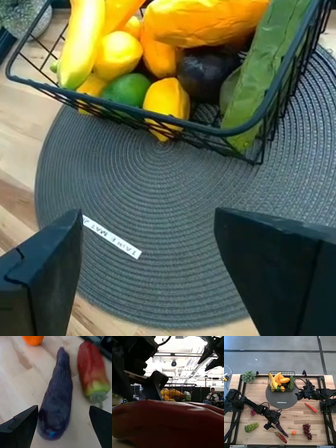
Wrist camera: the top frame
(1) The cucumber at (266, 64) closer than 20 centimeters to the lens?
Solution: No.
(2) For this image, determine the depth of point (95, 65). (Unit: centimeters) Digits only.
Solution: 32.9
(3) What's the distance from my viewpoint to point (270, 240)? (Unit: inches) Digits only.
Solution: 3.1
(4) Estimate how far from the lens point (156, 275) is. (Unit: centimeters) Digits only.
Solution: 29.3
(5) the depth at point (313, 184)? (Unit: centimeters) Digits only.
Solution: 28.1
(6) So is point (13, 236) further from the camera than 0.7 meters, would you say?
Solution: No.
